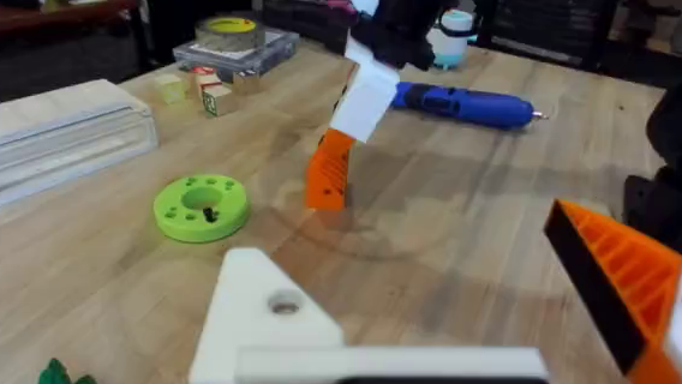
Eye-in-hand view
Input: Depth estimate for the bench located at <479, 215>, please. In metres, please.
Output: 0.463 metres
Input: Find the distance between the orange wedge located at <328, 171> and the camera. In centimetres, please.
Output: 43.1 centimetres
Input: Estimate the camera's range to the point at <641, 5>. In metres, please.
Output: 1.598 metres
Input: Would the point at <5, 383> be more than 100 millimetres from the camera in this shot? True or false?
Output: true
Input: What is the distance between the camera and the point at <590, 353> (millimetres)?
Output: 333 millimetres
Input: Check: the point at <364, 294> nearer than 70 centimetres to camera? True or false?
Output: true
